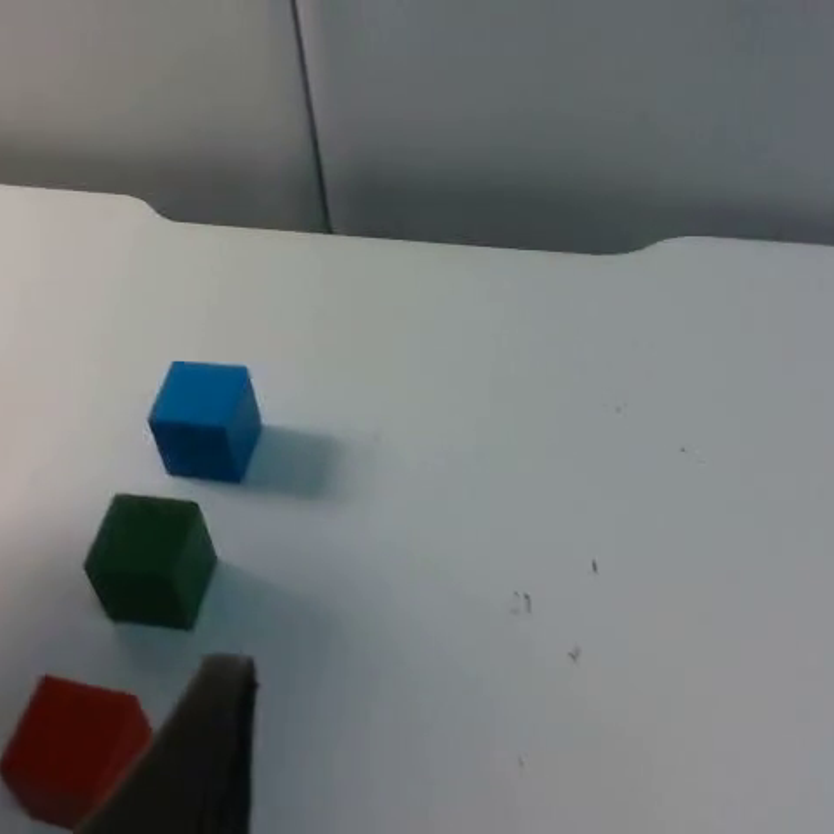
The real-world width of the blue cube is close to 7.2 centimeters.
Measured from the camera, the blue cube is 62.2 centimeters away.
